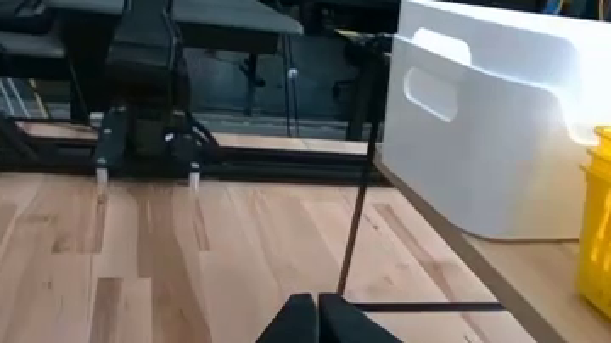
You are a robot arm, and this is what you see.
> What's farther from the viewpoint: pixel <168, 197> or pixel <272, 143>? Answer in a sentence.
Between pixel <272, 143> and pixel <168, 197>, the one that lies farther from the camera is pixel <272, 143>.
> What's farther from the viewpoint: pixel <391, 196> or pixel <479, 107>? Answer in a sentence.
Between pixel <479, 107> and pixel <391, 196>, the one that lies farther from the camera is pixel <391, 196>.
> What's farther from the viewpoint: pixel <235, 162> or pixel <399, 270>? Answer in a sentence.
Between pixel <399, 270> and pixel <235, 162>, the one that lies farther from the camera is pixel <235, 162>.
> Can you tell how far pixel <167, 262> is from the camera, in cm? Answer in a sentence.
Along the camera's viewing axis, pixel <167, 262> is 48.9 cm out.
> What's the length of the vector from pixel <399, 270> to pixel <168, 197>, in cm? Answer in a sentence.
The vector from pixel <399, 270> to pixel <168, 197> has a length of 26.5 cm.
